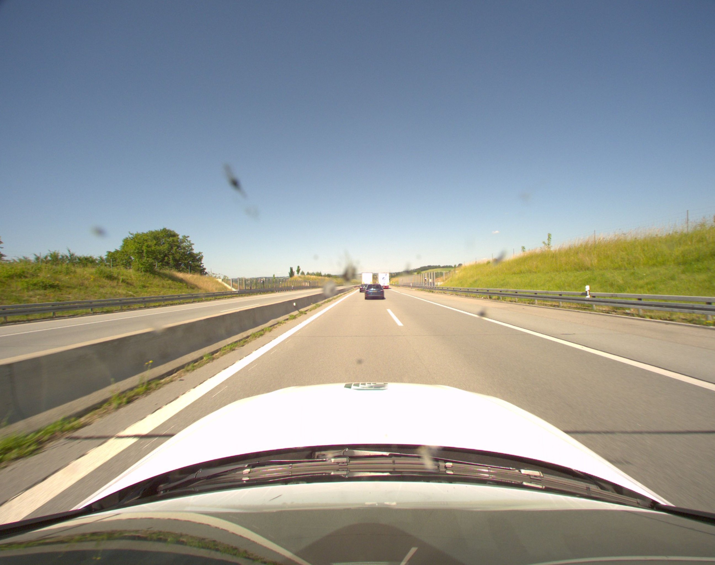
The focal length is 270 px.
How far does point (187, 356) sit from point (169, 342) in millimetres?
442

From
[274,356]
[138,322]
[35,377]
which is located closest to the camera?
[35,377]

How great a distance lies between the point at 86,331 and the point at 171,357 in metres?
8.98

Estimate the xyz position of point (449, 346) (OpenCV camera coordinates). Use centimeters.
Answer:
(205, 150, 627)

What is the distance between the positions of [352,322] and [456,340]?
4.55 m

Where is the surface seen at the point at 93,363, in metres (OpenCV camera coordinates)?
(-3.57, 1.08, 3.55)

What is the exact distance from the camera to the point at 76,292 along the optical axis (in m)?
18.8

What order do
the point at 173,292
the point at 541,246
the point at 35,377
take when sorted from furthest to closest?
1. the point at 173,292
2. the point at 541,246
3. the point at 35,377

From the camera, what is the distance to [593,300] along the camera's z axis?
1217cm

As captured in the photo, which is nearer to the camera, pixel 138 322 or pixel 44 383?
pixel 44 383

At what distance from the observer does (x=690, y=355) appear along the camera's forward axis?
5.25 meters

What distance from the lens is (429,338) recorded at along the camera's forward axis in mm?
7257

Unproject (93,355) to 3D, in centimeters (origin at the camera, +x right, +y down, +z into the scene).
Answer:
(-357, 98, 356)

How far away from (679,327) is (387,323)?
9.07m

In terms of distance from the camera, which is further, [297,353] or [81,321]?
[81,321]

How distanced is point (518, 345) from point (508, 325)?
10.6 feet

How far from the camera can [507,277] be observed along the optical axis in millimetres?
25478

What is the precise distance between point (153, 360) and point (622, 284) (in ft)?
60.8

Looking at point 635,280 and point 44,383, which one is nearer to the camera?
point 44,383

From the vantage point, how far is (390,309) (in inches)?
585

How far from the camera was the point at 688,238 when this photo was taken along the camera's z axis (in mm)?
12908

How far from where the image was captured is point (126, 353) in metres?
4.03

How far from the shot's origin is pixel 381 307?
53.3ft
